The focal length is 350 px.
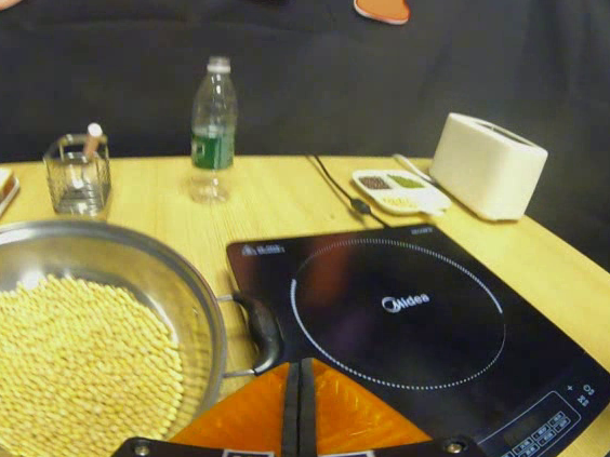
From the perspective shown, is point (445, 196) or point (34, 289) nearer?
point (34, 289)

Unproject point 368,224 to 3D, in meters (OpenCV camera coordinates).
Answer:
(0.090, -0.006, 0.487)

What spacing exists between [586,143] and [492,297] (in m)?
0.964

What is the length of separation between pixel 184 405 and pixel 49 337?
13.7 centimetres

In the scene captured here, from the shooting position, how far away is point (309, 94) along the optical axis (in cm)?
68.3

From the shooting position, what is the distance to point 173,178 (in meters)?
0.542

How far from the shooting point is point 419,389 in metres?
0.204

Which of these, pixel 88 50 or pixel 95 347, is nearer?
pixel 95 347

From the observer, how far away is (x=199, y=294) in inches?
9.56

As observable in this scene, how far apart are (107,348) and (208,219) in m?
0.253

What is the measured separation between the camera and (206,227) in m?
0.432

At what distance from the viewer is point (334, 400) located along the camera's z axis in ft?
0.357

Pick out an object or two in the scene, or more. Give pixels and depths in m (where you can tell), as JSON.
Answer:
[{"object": "divided dish", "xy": [402, 189], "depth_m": 0.561}, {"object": "table", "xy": [578, 281], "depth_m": 0.405}, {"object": "wire holder", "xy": [78, 173]}, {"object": "bottle", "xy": [213, 130], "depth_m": 0.425}, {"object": "cooktop", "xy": [415, 335], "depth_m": 0.249}, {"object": "toaster", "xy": [489, 165], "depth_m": 0.502}]

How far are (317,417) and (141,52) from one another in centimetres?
71.4

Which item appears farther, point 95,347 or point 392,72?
point 392,72

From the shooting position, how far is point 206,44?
1.873ft

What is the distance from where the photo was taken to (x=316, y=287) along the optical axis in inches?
11.24

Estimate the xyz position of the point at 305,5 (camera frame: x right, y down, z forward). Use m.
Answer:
(0.005, -0.506, 0.560)
